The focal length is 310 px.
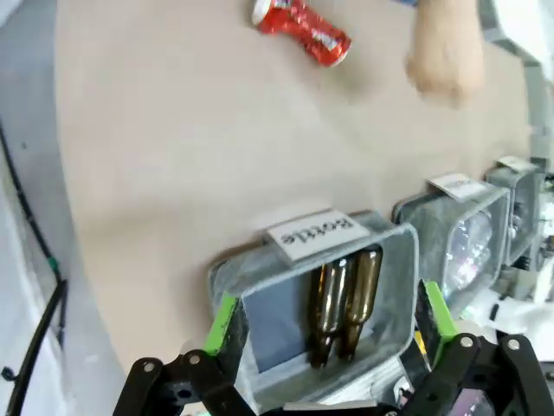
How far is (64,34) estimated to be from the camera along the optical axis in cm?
24.0

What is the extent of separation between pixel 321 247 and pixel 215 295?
133 millimetres

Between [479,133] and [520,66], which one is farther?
[520,66]

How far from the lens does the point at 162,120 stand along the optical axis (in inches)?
12.39

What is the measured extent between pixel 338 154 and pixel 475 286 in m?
0.450

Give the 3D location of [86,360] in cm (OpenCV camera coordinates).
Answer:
(-82.8, 64.2, 107.7)

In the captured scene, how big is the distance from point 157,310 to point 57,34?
34.1 cm

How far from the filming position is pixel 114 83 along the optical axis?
0.924 ft

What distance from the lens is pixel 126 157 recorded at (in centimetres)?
30.4

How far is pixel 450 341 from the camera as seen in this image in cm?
8.7

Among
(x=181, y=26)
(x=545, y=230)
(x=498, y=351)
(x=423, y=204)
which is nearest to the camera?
(x=498, y=351)

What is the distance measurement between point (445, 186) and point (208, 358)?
54.3cm

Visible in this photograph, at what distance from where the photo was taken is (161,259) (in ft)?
1.121

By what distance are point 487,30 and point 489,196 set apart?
2.318ft

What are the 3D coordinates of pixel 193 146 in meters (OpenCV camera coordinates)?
(-0.093, -0.074, 0.336)

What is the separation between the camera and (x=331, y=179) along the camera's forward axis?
43.4 cm

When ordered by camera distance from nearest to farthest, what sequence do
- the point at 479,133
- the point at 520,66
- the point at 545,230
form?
the point at 479,133
the point at 520,66
the point at 545,230

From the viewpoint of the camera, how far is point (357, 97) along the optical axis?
0.432 metres

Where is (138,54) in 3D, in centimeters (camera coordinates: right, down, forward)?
(-14.9, -17.1, 28.6)

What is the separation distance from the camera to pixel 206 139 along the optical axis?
34.2 cm

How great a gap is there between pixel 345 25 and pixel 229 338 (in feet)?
1.484

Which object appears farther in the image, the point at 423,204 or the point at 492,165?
the point at 492,165

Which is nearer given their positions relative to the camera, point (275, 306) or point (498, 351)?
point (498, 351)
